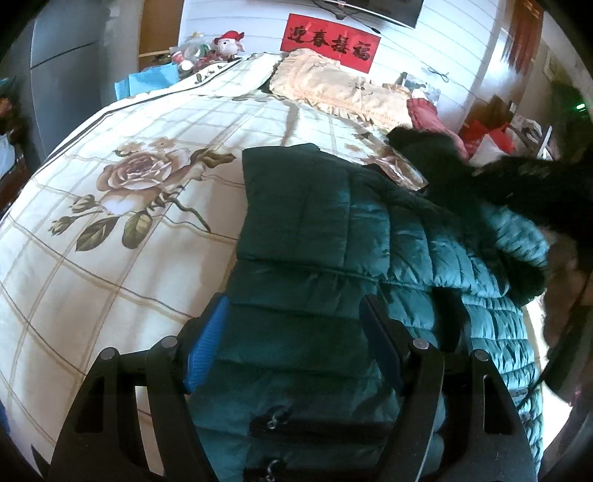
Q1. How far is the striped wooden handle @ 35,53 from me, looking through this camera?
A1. No striped wooden handle in view, so I can't say.

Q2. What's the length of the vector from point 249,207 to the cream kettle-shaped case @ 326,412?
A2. I don't see any cream kettle-shaped case in this image.

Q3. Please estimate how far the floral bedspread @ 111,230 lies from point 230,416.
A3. I get 0.237 m.

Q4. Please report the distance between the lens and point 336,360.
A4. 0.147 m, roughly.

